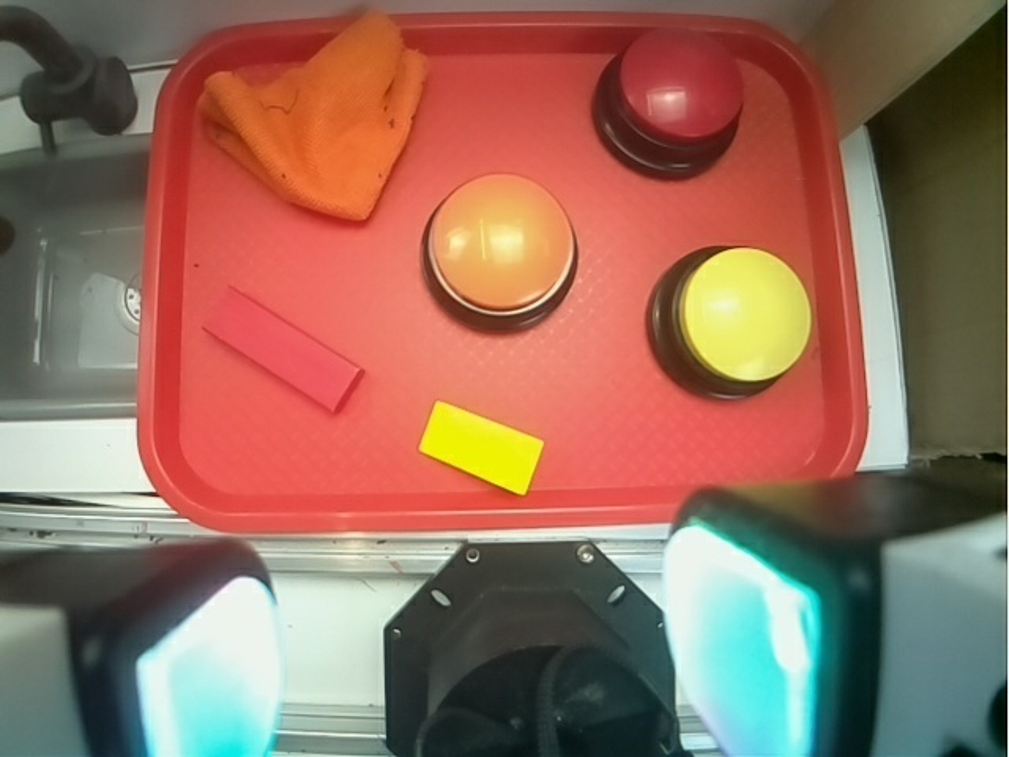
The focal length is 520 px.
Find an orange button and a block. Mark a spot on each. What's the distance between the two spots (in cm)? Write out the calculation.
Orange button: at (500, 246), depth ≈ 30.1 cm
Block: at (282, 347), depth ≈ 31.6 cm
Difference across the image ≈ 14.4 cm
Depth difference = 31.6 − 30.1 = 1.5 cm
Distance = √(difference across the image² + depth difference²) = √(14.4² + 1.5²) = 14.5 cm
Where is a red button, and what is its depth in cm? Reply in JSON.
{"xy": [669, 98], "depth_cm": 31.1}
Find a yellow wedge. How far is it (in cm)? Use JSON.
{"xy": [481, 445], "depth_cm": 31.1}
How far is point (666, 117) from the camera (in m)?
0.313
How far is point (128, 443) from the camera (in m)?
0.319
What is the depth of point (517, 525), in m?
0.303
